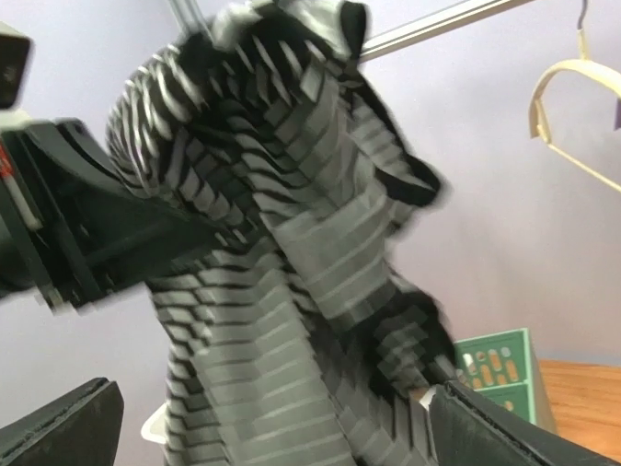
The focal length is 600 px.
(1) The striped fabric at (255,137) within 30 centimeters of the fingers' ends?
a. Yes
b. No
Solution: a
